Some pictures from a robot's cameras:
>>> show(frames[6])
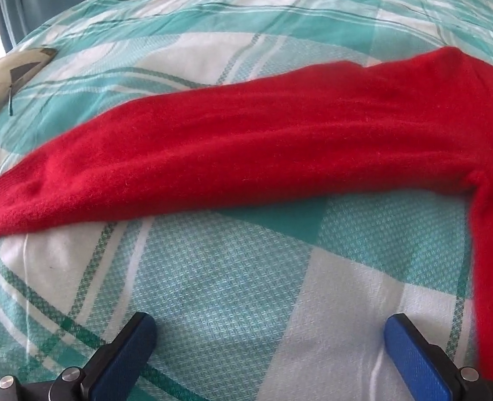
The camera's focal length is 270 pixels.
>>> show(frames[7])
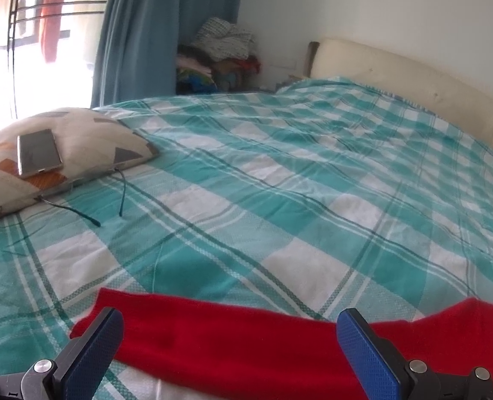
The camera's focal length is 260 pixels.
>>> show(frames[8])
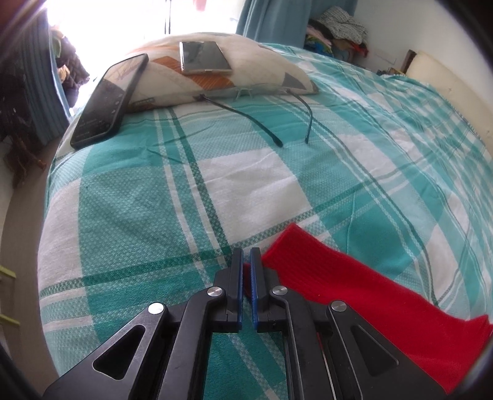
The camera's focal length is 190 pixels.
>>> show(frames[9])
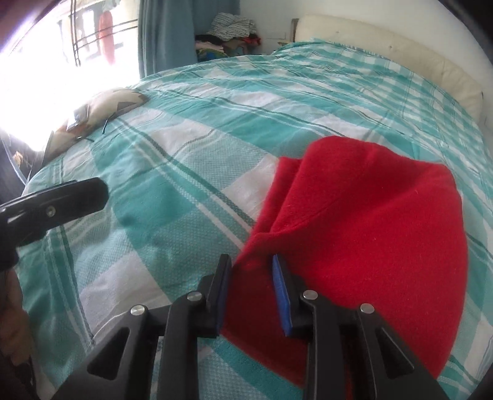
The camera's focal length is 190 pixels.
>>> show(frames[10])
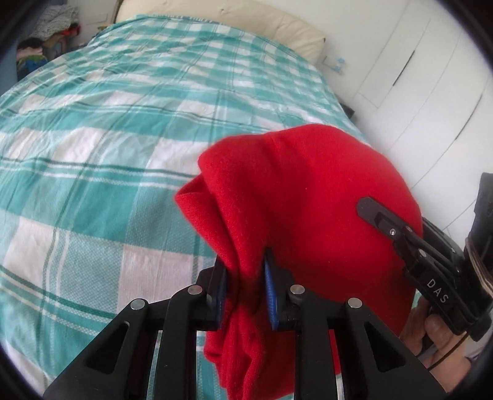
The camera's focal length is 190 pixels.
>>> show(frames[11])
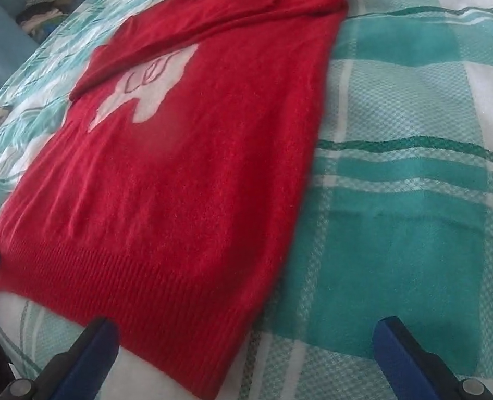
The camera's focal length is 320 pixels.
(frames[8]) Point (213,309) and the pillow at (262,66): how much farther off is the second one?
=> Roughly 18.6cm
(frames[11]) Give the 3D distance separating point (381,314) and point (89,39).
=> Roughly 73.1cm
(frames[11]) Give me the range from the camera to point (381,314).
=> Roughly 11.0cm
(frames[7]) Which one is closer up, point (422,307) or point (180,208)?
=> Point (422,307)
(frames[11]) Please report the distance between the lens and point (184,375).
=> Roughly 12.8cm
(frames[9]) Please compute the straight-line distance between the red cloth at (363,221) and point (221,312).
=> Roughly 11.3cm
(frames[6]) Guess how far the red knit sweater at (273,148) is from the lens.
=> Roughly 12.2cm
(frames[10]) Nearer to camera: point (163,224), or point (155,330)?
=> Point (155,330)
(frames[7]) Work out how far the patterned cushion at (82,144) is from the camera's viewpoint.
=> Roughly 38.3cm
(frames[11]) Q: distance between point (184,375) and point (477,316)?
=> Roughly 12.7cm
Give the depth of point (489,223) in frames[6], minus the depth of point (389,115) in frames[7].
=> -109.1cm
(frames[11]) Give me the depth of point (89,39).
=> Roughly 57.8cm
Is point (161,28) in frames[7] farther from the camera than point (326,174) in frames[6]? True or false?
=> True
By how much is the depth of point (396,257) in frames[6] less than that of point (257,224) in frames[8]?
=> 3.5cm
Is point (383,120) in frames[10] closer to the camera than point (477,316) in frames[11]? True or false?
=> False
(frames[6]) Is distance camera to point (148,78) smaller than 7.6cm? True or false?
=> False
